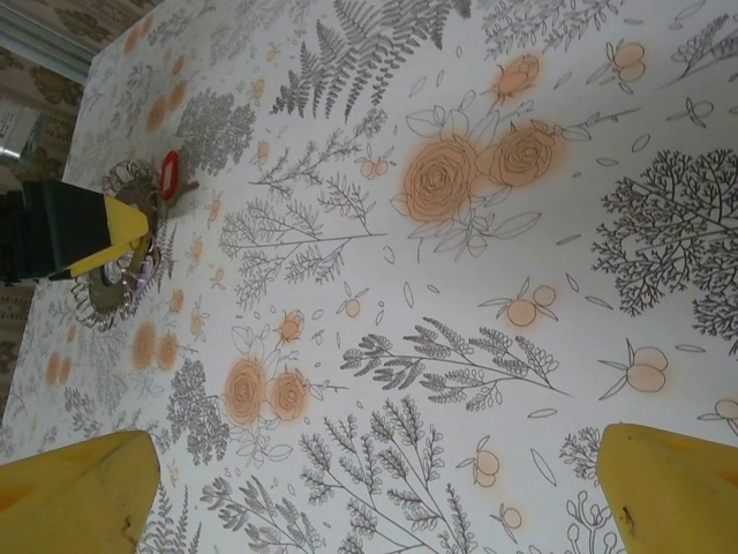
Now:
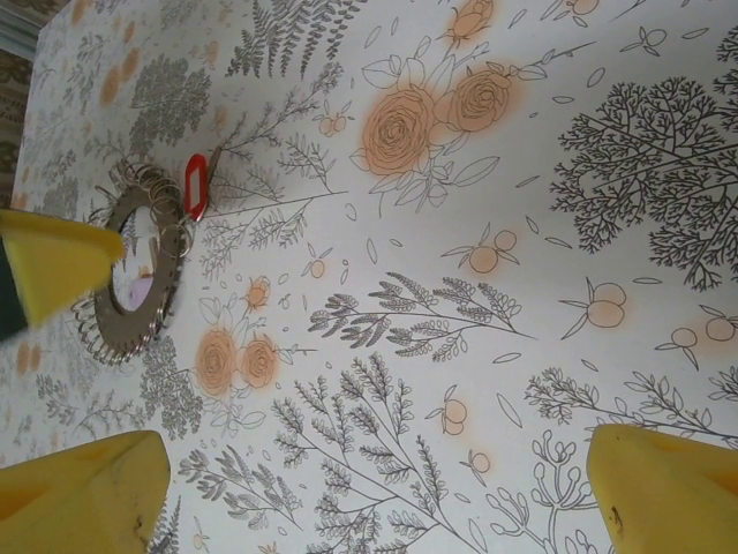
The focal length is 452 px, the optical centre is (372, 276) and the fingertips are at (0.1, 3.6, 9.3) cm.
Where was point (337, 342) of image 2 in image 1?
[369, 382]
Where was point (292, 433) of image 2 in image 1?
[319, 469]
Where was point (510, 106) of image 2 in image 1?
[553, 165]
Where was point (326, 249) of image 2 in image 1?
[363, 289]
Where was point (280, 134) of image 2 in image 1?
[322, 173]
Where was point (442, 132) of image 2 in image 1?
[484, 184]
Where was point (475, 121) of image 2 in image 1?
[518, 176]
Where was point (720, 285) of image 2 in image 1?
out of view
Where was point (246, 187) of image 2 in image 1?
[284, 221]
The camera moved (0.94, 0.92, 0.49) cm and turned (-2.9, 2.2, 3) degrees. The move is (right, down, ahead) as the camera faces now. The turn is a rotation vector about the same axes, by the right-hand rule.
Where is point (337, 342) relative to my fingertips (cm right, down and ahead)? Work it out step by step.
Match in image 1: (369, 382)
Lens distortion: small
Corrected for the turn = (369, 382) rotated by (2.9, -2.2, -3) degrees = (357, 359)
Parallax in x = 357 − 337 = 20 px
Pixels from centre = 357 − 372 = -15 px
Depth = (focal length × move right − pixels from centre × move ahead) ÷ parallax = (452 × 0.94 − (-15) × 0.49) ÷ 20 = (424.88 − (-7.35)) ÷ 20 = 432.23 ÷ 20 = 21.6 cm
Right of the camera = (x − centre x) × depth ÷ focal length = (337 − 372) × 21.6 ÷ 452 = -1.7 cm
Down from the camera = (y − centre y) × depth ÷ focal length = (342 − 276) × 21.6 ÷ 452 = 3.2 cm
From the fingertips = (right, down, depth) − fingertips = (-1.7, 3.2, 21.6) − (0.1, 3.6, 9.3) = (-1.8, -0.4, 12.3) cm
Would the fingertips close on that exact spot? no
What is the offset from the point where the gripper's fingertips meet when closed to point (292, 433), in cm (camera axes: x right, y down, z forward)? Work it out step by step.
Match in image 1: (319, 469)
Lens distortion: small
Corrected for the turn = (319, 469) rotated by (2.9, -2.2, -3) degrees = (312, 446)
Parallax in x = 312 − 292 = 20 px
Pixels from centre = 312 − 372 = -60 px
Depth = (focal length × move right − pixels from centre × move ahead) ÷ parallax = (452 × 0.94 − (-60) × 0.49) ÷ 20 = (424.88 − (-29.4)) ÷ 20 = 454.28 ÷ 20 = 22.7 cm
Right of the camera = (x − centre x) × depth ÷ focal length = (292 − 372) × 22.7 ÷ 452 = -4.0 cm
Down from the camera = (y − centre y) × depth ÷ focal length = (433 − 276) × 22.7 ÷ 452 = 7.9 cm
From the fingertips = (right, down, depth) − fingertips = (-4.0, 7.9, 22.7) − (0.1, 3.6, 9.3) = (-4.1, 4.3, 13.4) cm
Would the fingertips close on that exact spot? no
